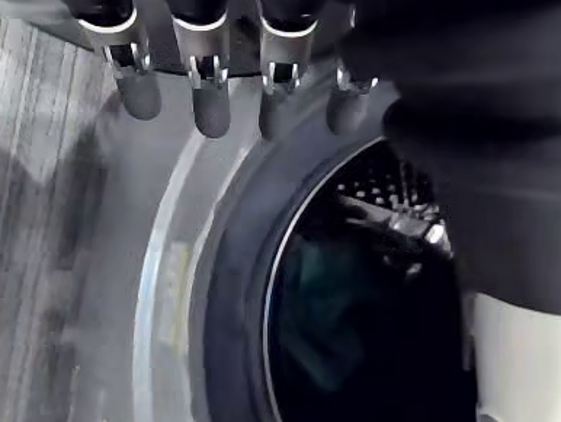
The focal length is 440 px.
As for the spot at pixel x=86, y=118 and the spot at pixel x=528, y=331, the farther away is the spot at pixel x=86, y=118.
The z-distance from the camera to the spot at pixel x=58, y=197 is 57 centimetres.
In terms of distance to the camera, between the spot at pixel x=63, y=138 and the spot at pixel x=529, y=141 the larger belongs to the spot at pixel x=63, y=138.
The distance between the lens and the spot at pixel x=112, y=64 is 16 centimetres.
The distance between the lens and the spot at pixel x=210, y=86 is 17 centimetres.
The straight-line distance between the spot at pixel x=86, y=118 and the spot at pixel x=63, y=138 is 4 centimetres.
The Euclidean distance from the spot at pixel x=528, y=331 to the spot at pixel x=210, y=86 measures 14 centimetres.
